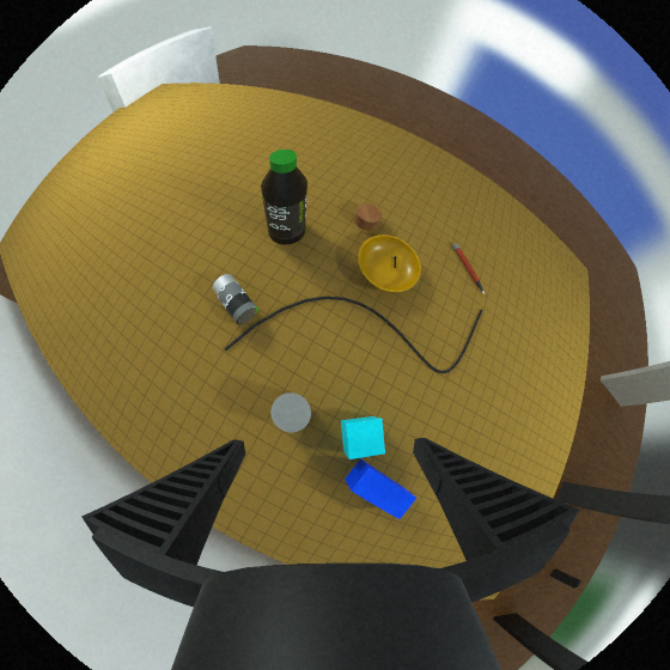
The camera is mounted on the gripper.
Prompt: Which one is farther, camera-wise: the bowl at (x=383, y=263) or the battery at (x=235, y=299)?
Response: The bowl sits farther back.

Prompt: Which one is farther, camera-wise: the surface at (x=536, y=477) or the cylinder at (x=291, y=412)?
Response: The surface at (x=536, y=477) sits farther back.

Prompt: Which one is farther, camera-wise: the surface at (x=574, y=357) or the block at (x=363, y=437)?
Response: The surface at (x=574, y=357) sits farther back.

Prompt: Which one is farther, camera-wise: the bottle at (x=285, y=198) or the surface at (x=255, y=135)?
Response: The surface at (x=255, y=135) sits farther back.

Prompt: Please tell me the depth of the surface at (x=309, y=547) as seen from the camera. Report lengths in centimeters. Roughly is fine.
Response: Depth: 26 centimeters.

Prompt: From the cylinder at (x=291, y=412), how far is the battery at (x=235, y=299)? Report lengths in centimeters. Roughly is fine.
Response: Around 15 centimeters.

